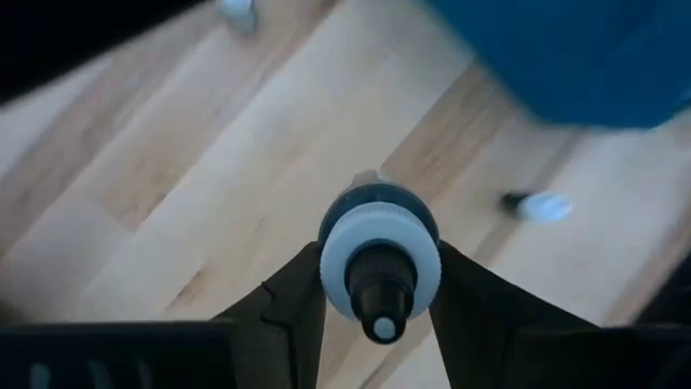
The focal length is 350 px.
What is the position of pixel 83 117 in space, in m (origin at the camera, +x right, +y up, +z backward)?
(-0.151, 0.046, -0.197)

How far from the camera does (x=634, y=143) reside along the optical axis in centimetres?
26.3

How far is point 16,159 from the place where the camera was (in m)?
0.193

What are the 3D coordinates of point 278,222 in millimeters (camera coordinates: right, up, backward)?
(-44, -15, -222)

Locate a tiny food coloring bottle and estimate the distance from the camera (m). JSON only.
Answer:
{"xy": [380, 243], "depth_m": 0.079}

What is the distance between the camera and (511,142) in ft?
0.804

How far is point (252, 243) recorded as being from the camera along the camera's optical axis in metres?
0.221

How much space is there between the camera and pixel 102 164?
7.93 inches

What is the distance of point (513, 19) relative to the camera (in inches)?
9.31

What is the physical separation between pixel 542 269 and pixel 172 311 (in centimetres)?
25.9

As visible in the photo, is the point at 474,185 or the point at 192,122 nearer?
the point at 192,122

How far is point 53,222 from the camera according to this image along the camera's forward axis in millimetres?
199

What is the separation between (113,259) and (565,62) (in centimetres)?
32.5

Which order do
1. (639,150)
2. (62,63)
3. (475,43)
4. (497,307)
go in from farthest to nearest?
(639,150) → (475,43) → (62,63) → (497,307)

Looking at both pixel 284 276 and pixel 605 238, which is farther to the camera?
pixel 605 238

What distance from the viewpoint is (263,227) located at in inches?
8.71

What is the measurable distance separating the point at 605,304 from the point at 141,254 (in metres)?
0.336

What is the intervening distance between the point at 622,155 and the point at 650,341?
293 mm
